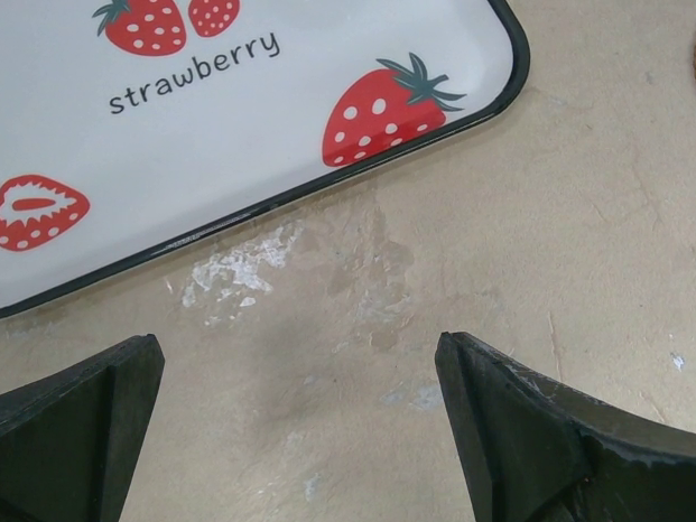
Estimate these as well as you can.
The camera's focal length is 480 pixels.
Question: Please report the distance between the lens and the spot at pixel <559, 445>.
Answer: 8.0 centimetres, roughly.

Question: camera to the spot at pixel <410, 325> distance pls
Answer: Roughly 25.2 centimetres from the viewpoint.

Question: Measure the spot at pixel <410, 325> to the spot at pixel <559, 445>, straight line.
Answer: Just about 17.2 centimetres.

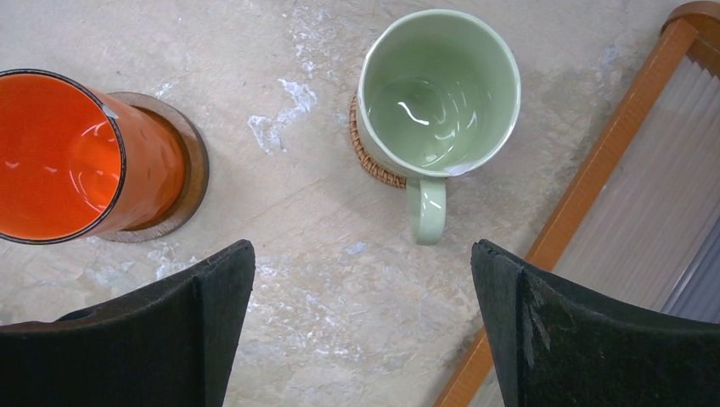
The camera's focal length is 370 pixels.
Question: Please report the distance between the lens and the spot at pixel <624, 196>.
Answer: 29.5 centimetres, roughly.

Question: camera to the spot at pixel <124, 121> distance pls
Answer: Roughly 19.4 centimetres from the viewpoint.

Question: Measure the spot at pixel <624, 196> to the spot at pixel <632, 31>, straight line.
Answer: Just about 13.5 centimetres.

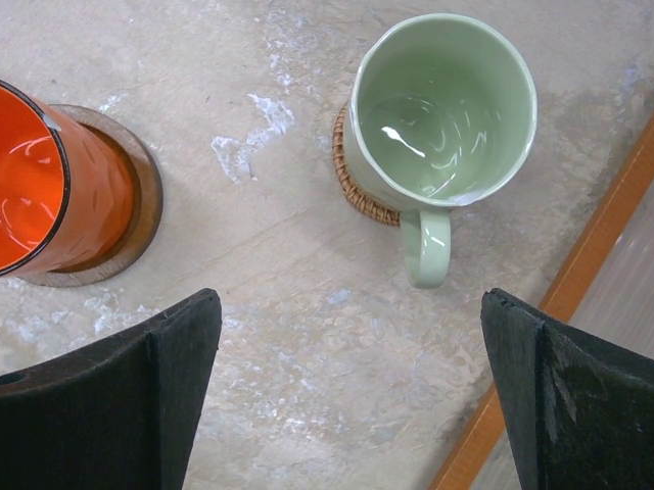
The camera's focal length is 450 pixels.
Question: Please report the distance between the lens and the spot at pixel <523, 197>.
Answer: 29.7 centimetres, roughly.

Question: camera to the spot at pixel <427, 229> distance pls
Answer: Roughly 20.8 centimetres from the viewpoint.

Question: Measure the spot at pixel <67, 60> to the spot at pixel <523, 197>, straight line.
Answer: Just about 30.7 centimetres.

